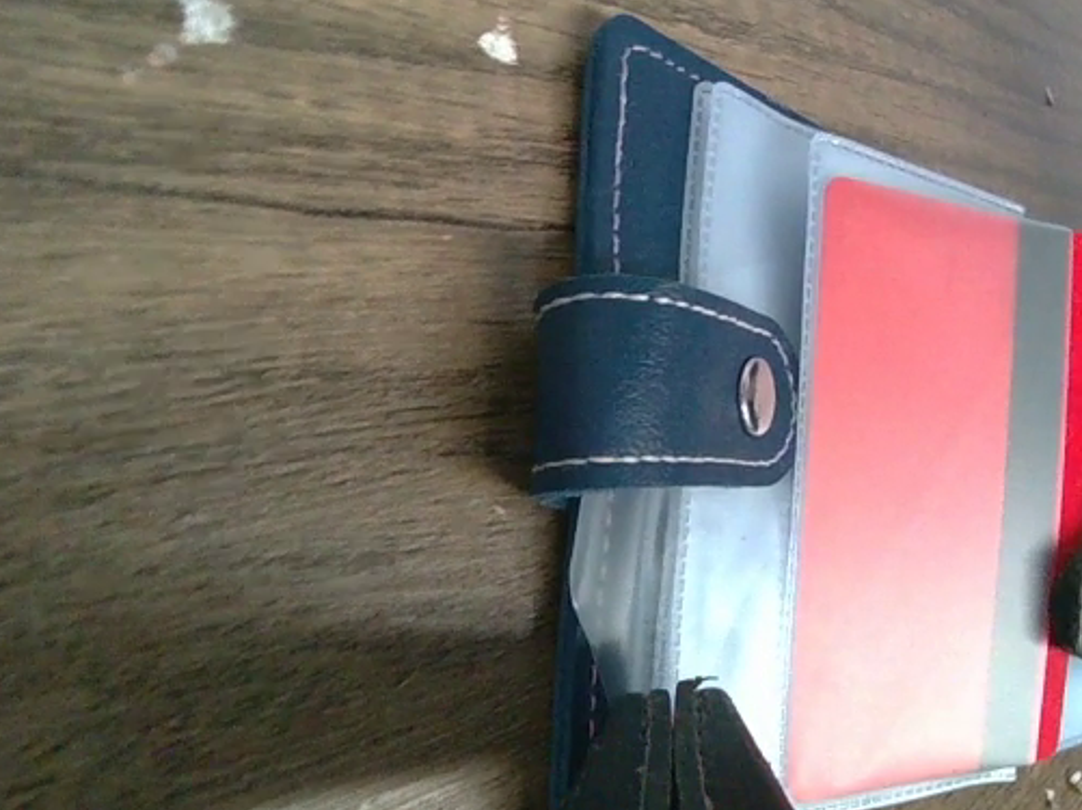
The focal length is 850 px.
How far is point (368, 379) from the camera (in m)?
0.083
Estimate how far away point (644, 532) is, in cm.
9.8
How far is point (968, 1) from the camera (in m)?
0.201
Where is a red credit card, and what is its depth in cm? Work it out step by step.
Pixel: (949, 357)
Opposite edges: (930, 777), (956, 206)
Size in pixels = sqrt((956 - 930)^2 + (777 - 206)^2) = 572 px
Actual size ≈ 8.4 cm
Distance from the camera = focal length * actual size / size in pixels = 850 * 8.4 / 572 = 12.5 cm
